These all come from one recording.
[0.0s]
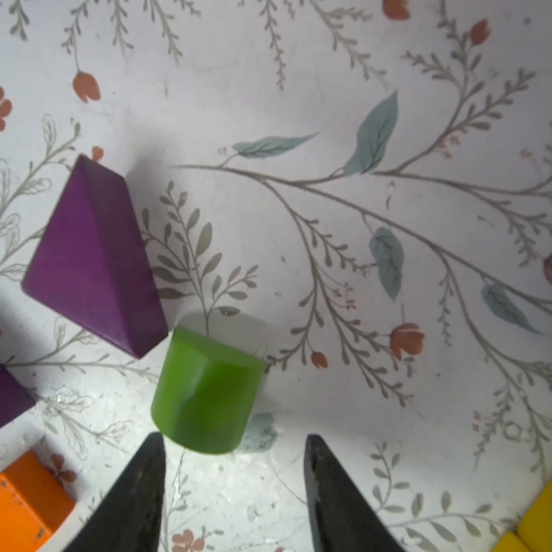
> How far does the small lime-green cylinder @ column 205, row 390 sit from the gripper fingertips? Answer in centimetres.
2
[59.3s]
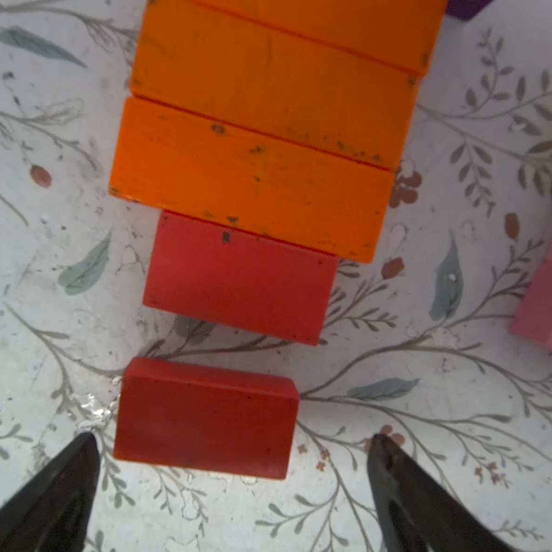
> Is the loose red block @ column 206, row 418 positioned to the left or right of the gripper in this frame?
left
